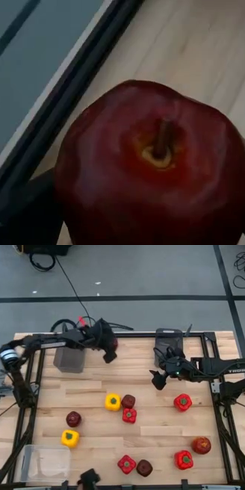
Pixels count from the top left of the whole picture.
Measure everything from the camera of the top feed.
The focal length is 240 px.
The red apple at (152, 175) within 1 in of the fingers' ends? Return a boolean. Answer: false
